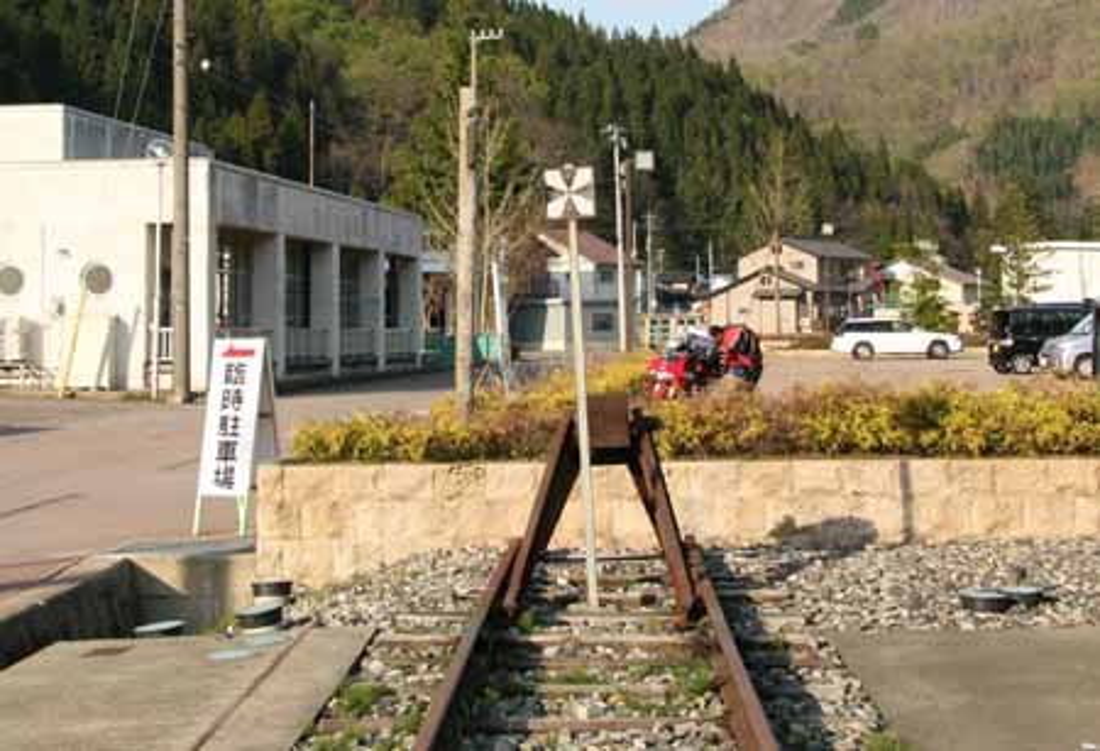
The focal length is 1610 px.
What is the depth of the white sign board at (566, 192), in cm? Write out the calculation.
Opposite edges: (569, 164), (569, 219)
Physical size ≈ 28.7 cm
Size in the image = 219 - 164 = 55 px
Distance = focal length · physical size / size in the image = 1610 · 28.7 / 55 = 840.1 cm
